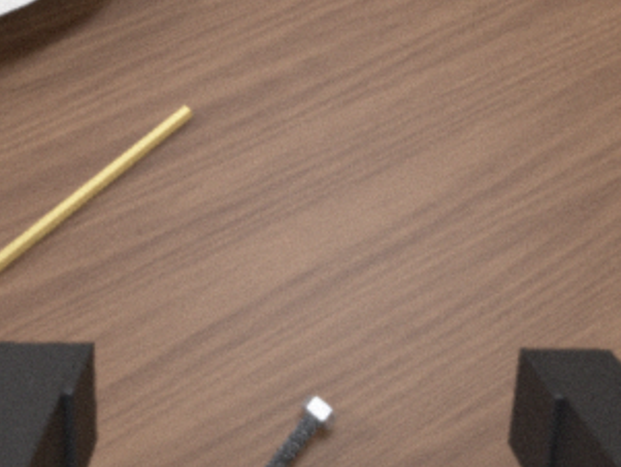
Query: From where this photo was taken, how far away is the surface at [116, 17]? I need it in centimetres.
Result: Maybe 24.5 centimetres.
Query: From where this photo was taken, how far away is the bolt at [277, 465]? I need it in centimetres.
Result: Maybe 17.7 centimetres.
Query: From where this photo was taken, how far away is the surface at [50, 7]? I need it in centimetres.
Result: Maybe 24.6 centimetres.
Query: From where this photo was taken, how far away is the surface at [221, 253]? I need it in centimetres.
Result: Maybe 20.8 centimetres.
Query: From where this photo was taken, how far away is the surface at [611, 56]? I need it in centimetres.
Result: Maybe 24.8 centimetres.
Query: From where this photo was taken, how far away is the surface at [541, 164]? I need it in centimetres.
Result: Maybe 22.7 centimetres.
